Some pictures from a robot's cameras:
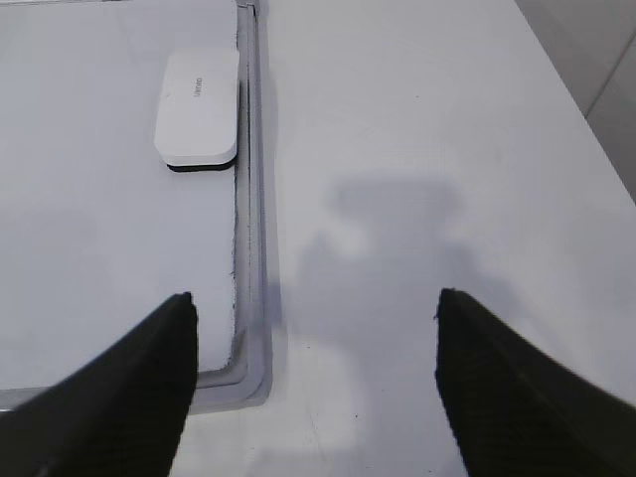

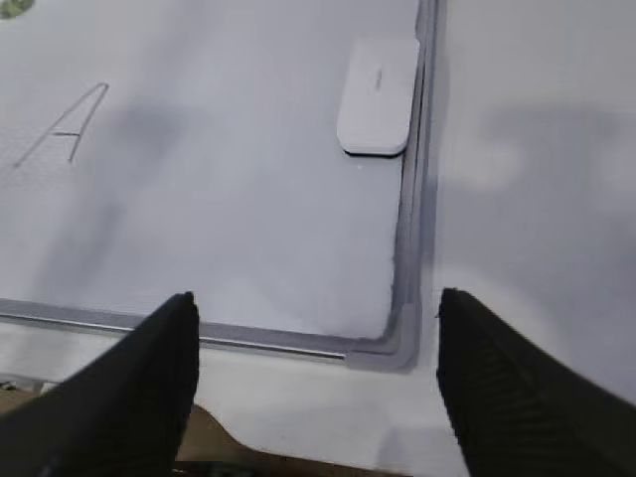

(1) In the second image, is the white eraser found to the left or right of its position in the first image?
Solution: right
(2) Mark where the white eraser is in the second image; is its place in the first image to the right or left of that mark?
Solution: left
